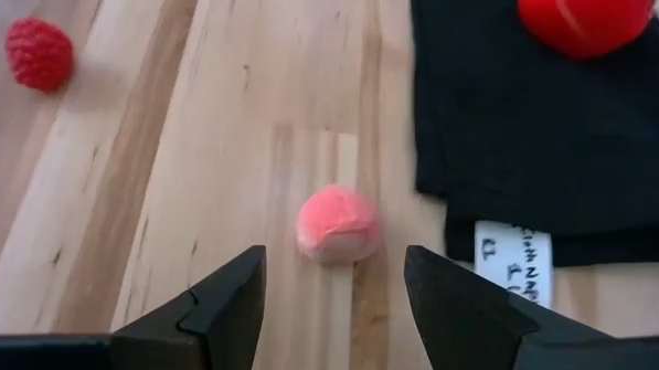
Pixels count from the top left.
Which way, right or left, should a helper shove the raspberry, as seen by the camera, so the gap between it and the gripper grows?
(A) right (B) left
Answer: B
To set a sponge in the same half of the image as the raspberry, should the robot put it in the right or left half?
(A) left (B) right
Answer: A
